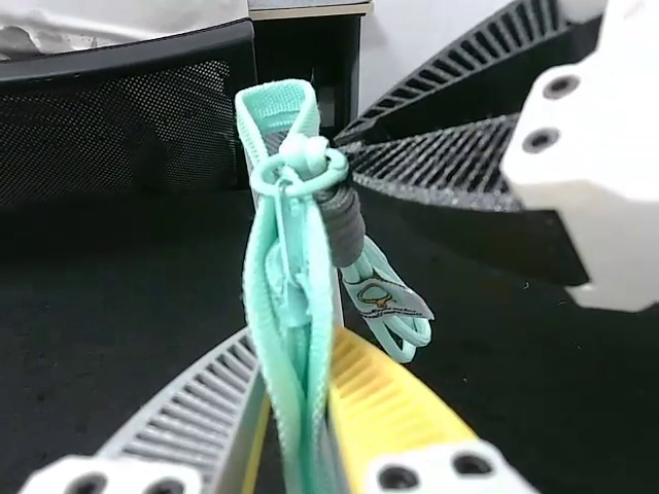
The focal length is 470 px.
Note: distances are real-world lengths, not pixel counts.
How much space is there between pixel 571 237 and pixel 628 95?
2.2 cm

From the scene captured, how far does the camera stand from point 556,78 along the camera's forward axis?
0.08 m

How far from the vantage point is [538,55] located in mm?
115

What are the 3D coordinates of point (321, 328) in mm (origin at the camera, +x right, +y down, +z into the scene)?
(1, 19, 103)

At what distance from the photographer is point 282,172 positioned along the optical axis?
0.12m

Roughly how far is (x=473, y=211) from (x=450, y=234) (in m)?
0.01

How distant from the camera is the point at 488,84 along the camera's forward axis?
0.408 feet

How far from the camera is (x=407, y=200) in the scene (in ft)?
0.32

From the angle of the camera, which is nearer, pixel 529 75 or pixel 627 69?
pixel 627 69

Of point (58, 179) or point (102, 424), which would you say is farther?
point (58, 179)

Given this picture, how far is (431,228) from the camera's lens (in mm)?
98

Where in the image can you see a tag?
(386, 304)

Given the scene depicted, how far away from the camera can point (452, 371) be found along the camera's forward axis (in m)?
0.32

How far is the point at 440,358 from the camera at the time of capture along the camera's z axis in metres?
0.33

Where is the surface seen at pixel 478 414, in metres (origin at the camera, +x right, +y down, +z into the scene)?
(0.100, 0.109, 0.294)

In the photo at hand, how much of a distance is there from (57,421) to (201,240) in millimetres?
184

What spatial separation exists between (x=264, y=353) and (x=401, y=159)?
2.18 inches

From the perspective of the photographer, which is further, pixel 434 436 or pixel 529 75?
pixel 529 75
